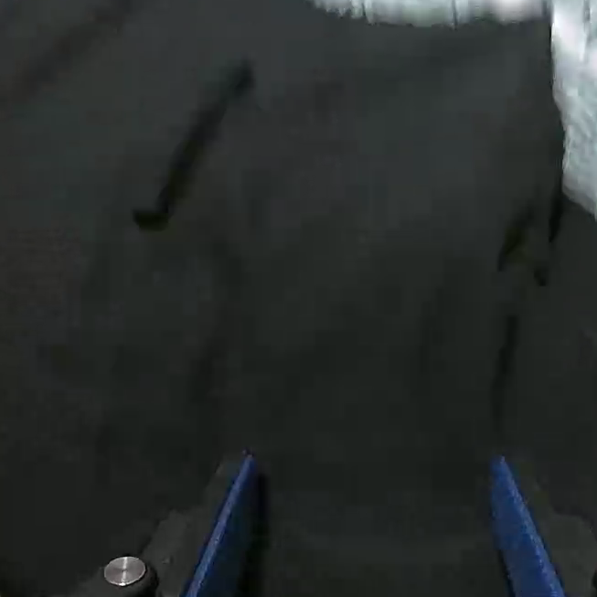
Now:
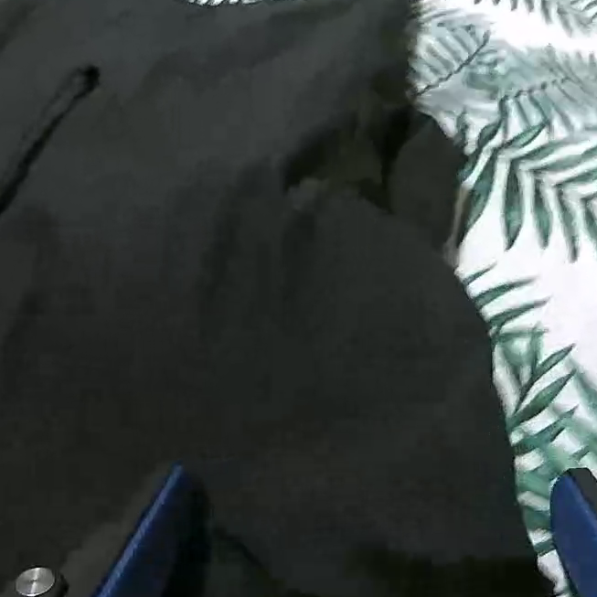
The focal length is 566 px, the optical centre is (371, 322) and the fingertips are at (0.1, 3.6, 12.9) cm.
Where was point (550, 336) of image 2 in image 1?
out of view
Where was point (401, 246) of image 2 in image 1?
[572, 330]
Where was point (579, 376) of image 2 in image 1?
out of view
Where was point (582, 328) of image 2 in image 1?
out of view
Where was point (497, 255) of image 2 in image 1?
out of view
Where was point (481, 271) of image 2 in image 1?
out of view
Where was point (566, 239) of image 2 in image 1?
out of view
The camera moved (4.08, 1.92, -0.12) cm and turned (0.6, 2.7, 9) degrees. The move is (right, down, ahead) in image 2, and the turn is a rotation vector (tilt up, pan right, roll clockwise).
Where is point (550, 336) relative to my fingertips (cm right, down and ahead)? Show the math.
Same point in image 1: out of view, so can't triangulate
Depth ≈ 15.4 cm
Right of the camera ≈ 5.1 cm
Down from the camera ≈ 0.4 cm
Offset = (right, down, depth) - fingertips = (5.1, 0.4, 15.4) - (0.1, 3.6, 12.9) = (5.0, -3.2, 2.5) cm
If I closed now, would that point be between the fingertips? no
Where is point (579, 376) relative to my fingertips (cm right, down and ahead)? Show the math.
Same point in image 1: out of view, so can't triangulate
Depth ≈ 14.5 cm
Right of the camera ≈ 5.6 cm
Down from the camera ≈ 1.5 cm
Offset = (right, down, depth) - fingertips = (5.6, 1.5, 14.5) - (0.1, 3.6, 12.9) = (5.5, -2.1, 1.6) cm
If I closed now, would that point be between the fingertips? no
